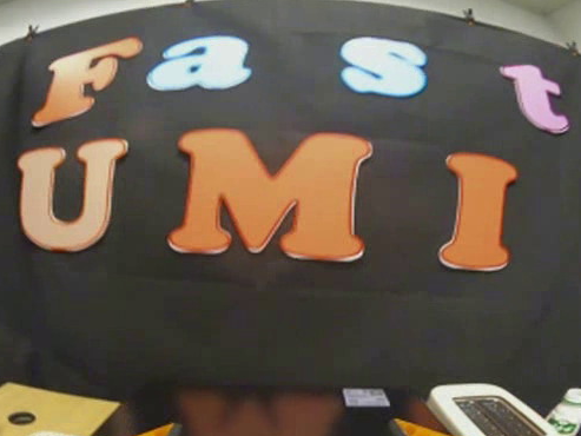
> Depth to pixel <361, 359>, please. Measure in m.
0.739 meters
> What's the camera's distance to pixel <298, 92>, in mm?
784 millimeters
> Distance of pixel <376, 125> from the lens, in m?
0.772 meters
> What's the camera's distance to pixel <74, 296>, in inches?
30.9 inches
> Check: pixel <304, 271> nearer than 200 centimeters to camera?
yes
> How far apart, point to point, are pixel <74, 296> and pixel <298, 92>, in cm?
72.1 centimeters
